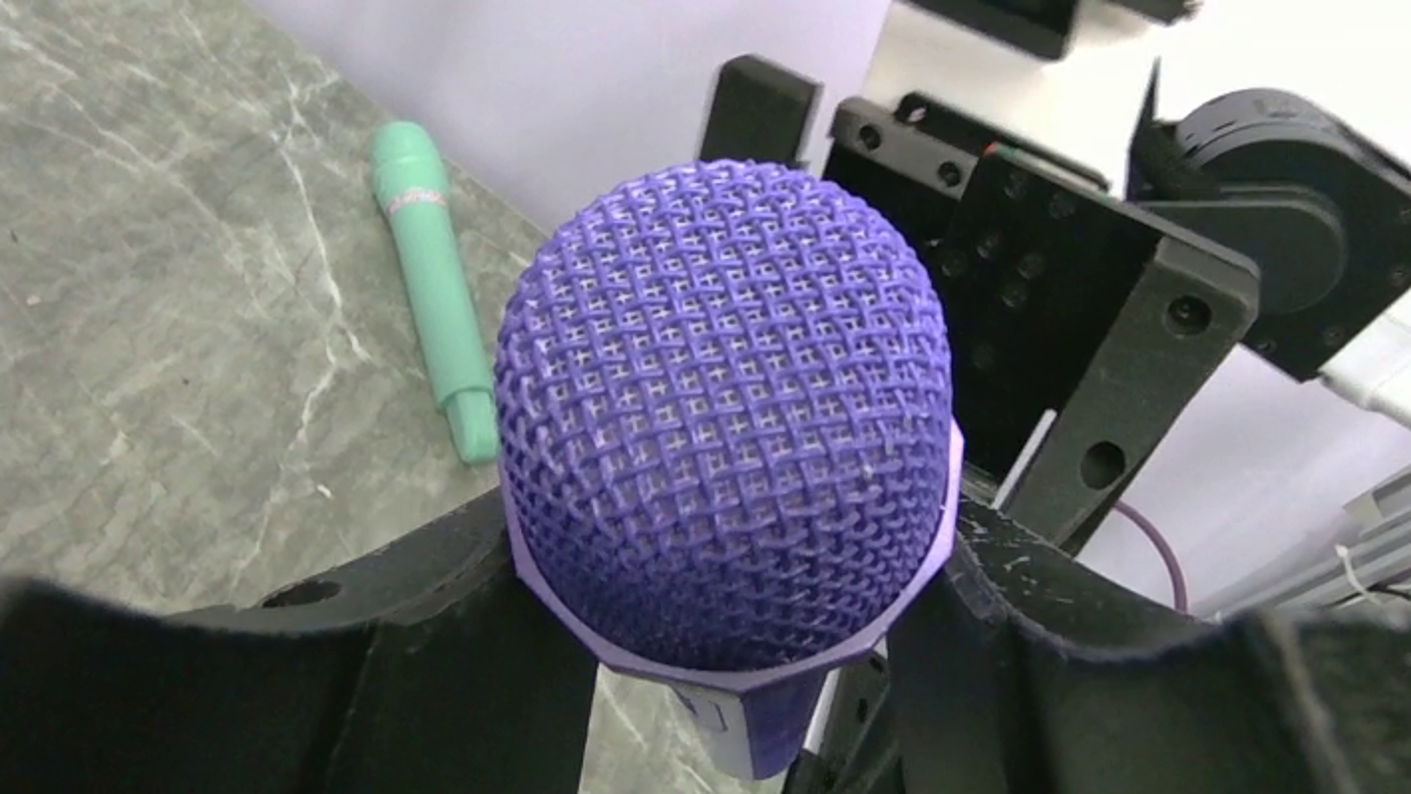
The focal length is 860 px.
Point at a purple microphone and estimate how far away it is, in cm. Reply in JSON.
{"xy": [733, 444], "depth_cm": 7.5}
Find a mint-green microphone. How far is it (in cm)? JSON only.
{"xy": [410, 176], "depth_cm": 52.3}
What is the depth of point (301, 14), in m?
0.627
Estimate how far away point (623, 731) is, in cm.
42.4
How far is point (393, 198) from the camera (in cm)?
51.8
